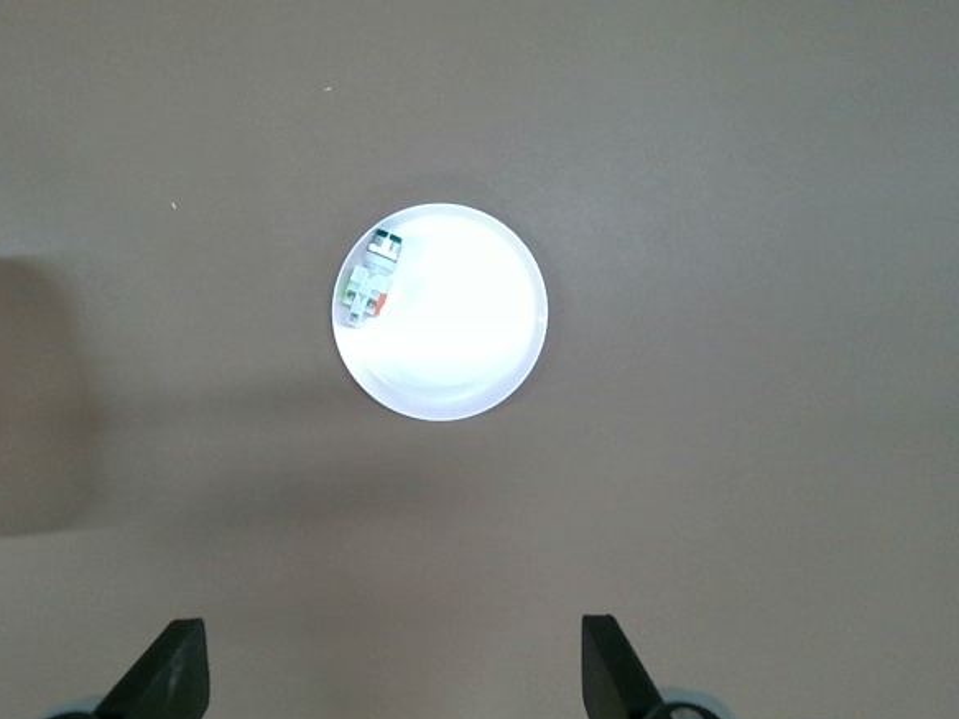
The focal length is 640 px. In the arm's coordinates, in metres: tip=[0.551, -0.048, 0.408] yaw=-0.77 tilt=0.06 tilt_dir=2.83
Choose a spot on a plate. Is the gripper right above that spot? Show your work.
Plate: pixel (453, 344)
Going straight down, the gripper lands at: (444, 399)
Gap right in the picture: about 0.009 m
Gap up in the picture: about 0.049 m
Picture right, in the arm's axes = (cos(yaw), sin(yaw)) = (cos(-0.77), sin(-0.77)) = (0.718, -0.696)
Picture up, in the arm's axes = (-sin(yaw), cos(yaw)) = (0.696, 0.718)
Move = gap right * picture right + gap up * picture up = 0.009 * (0.718, -0.696) + 0.049 * (0.696, 0.718) = (0.041, 0.029) m
Goal = tip + move = (0.551, -0.048) + (0.041, 0.029) = (0.592, -0.019) m
Distance to move = sqrt(0.041^2 + 0.029^2) = 0.050 m
Lined up (within 0.02 m)? 0.050 >= 0.02, so no
